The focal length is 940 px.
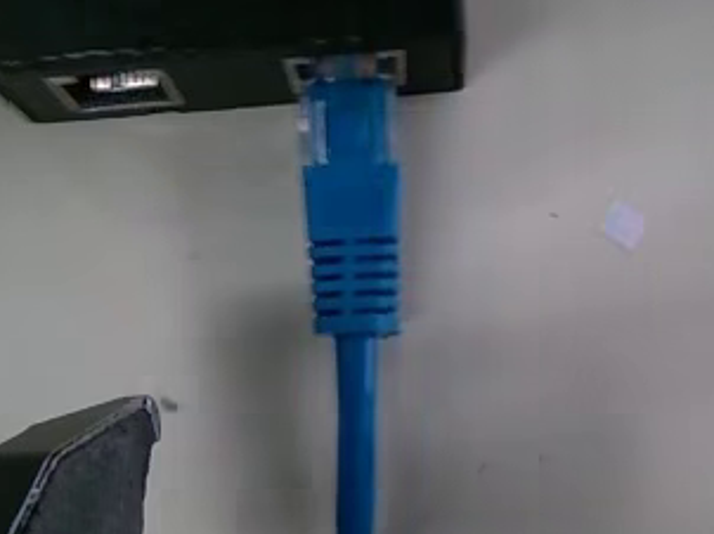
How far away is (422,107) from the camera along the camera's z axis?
127 millimetres

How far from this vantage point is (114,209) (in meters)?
0.124

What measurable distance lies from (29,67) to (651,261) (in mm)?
80

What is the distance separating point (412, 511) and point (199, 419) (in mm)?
30

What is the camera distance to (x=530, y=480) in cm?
11.9

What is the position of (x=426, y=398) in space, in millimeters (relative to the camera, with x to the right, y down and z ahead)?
(9, 17, 122)

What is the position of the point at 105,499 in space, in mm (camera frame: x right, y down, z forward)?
(-23, 21, 84)

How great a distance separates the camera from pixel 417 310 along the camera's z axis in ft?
0.406

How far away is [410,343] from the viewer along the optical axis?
0.405 ft

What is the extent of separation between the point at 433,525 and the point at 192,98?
0.063 metres

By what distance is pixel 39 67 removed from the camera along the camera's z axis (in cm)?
11.1

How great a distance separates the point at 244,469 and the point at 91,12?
0.190ft

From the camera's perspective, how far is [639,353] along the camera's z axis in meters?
0.121

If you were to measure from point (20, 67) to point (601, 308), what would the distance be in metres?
0.077

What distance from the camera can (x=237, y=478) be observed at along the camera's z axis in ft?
0.392

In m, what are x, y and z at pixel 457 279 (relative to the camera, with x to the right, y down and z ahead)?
(0.013, 0.002, 0.124)

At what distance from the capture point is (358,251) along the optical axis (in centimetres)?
11.2

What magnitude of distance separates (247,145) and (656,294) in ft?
0.186
